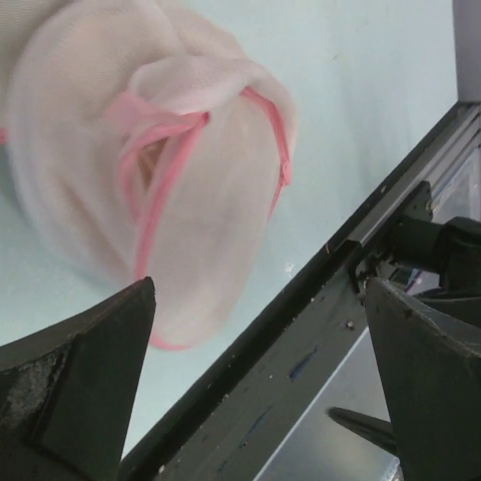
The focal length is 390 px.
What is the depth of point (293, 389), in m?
0.428
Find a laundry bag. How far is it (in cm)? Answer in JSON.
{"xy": [151, 135], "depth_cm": 15.4}
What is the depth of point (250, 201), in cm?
22.5
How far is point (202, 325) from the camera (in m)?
0.230
